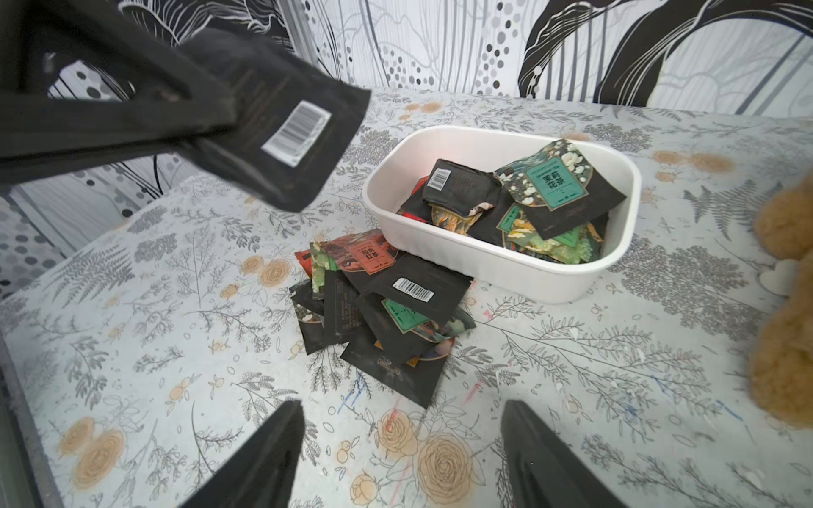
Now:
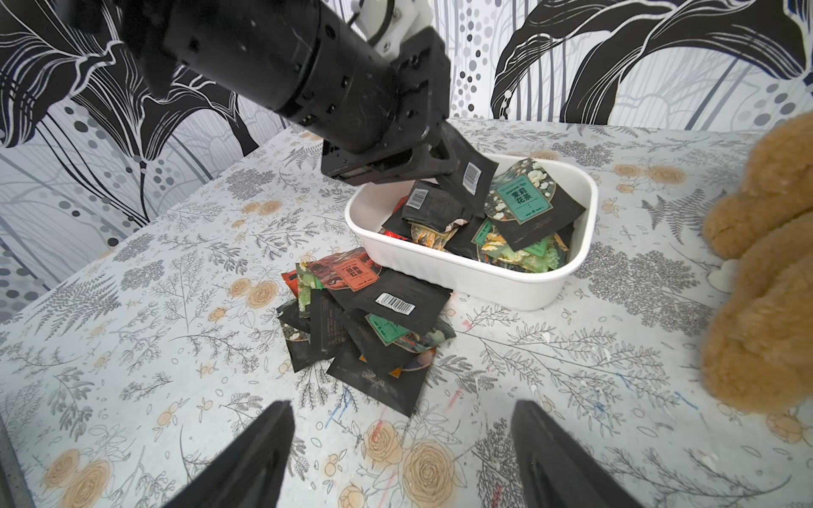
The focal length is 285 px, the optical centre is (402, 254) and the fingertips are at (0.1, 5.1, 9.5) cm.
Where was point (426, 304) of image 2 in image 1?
[446, 291]
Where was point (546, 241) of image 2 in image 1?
[578, 231]
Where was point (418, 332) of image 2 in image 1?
[437, 321]
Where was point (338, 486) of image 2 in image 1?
[351, 474]
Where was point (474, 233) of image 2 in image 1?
[499, 219]
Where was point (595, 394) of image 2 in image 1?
[627, 397]
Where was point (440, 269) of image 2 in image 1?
[461, 255]
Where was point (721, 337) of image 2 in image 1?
[778, 345]
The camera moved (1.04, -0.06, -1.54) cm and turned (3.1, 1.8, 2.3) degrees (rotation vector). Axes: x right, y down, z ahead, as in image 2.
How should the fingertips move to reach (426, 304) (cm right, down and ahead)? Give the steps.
Match in image 1: (446, 291)
Lens distortion: small
Corrected for the turn = (446, 291) rotated by (-3.1, -1.8, -2.3) degrees = (439, 305)
Shift in x = 439 - 426 = 13 px
Pixels from centre = 439 - 402 = 37 px
Depth = (focal length * move right - pixels from centre * move ahead) / shift = (285 * 1.04 - 37 * (-1.54)) / 13 = (296.4 - (-56.98)) / 13 = 353.38 / 13 = 27.2 cm
Right of the camera ~ 2.3 cm
Down from the camera ~ 4.5 cm
From the fingertips = (right, down, depth) - fingertips = (2.3, 4.5, 27.2) - (0.1, 5.1, 9.5) = (2.2, -0.6, 17.7) cm
Would closing now pinch that exact spot? no
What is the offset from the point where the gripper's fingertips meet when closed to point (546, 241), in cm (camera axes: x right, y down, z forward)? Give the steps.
Match in image 1: (578, 231)
Lens distortion: small
Corrected for the turn = (578, 231) rotated by (-3.1, -1.8, -2.3) degrees = (565, 240)
Shift in x = 565 - 546 = 19 px
Pixels from centre = 565 - 402 = 163 px
Depth = (focal length * move right - pixels from centre * move ahead) / shift = (285 * 1.04 - 163 * (-1.54)) / 19 = (296.4 - (-251.02)) / 19 = 547.42 / 19 = 28.8 cm
Right of the camera ~ 14.5 cm
Down from the camera ~ -1.1 cm
From the fingertips = (right, down, depth) - fingertips = (14.5, -1.1, 28.8) - (0.1, 5.1, 9.5) = (14.4, -6.2, 19.3) cm
Would closing now pinch that exact spot? no
